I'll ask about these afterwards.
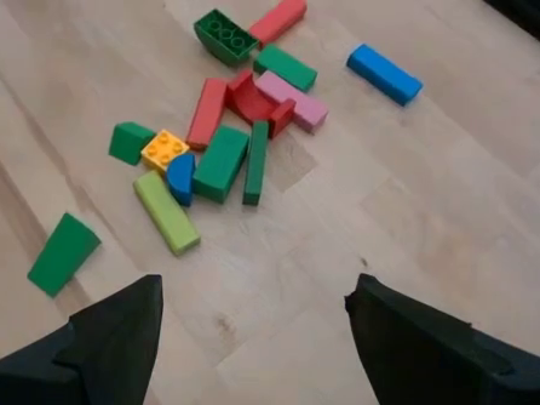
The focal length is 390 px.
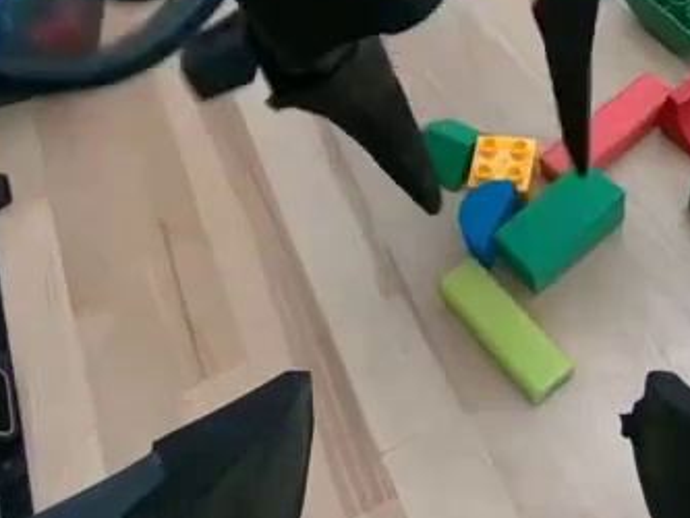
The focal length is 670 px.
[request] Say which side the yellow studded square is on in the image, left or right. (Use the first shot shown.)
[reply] left
